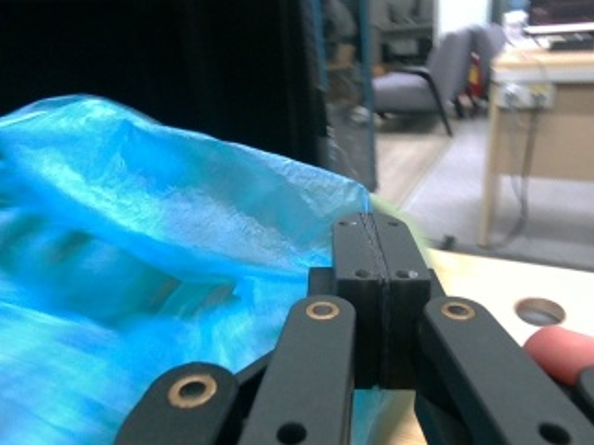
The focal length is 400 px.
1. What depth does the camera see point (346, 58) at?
1654 mm
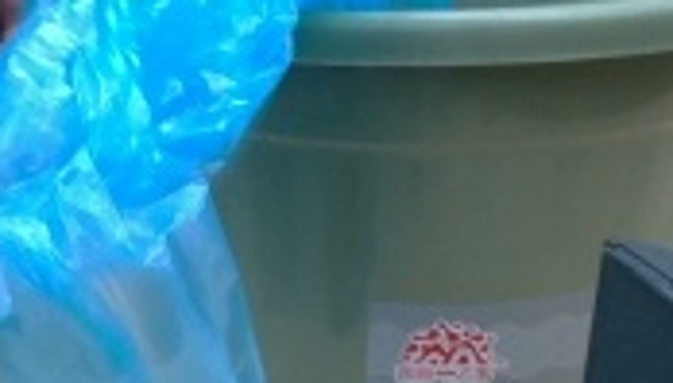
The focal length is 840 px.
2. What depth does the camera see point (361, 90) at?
195 mm
